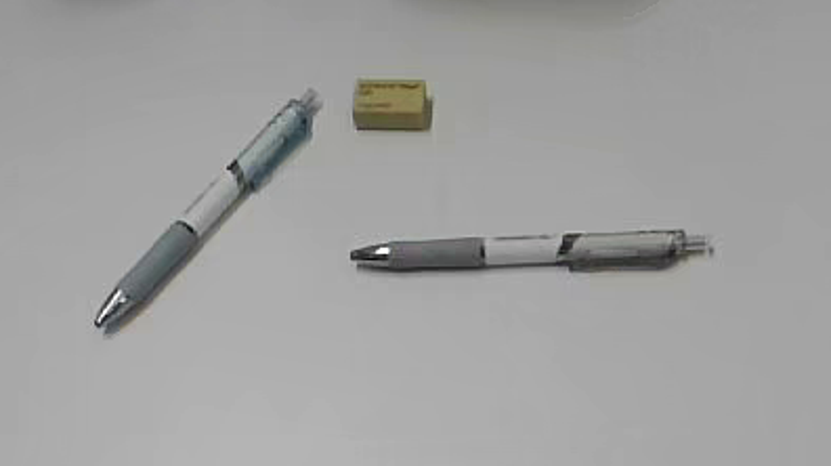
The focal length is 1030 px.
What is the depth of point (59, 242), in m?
0.426
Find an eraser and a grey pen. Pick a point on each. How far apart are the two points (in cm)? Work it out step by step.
Eraser: at (389, 106), depth ~ 45.5 cm
Grey pen: at (286, 133), depth ~ 45.1 cm
Gap in the image plane ~ 4.6 cm
Depth gap = 45.5 - 45.1 = 0.4 cm
Total distance = sqrt(gap in the image plane**2 + depth gap**2) = sqrt(4.6**2 + 0.4**2) = 4.6 cm
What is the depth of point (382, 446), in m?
0.373
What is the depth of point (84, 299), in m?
0.411
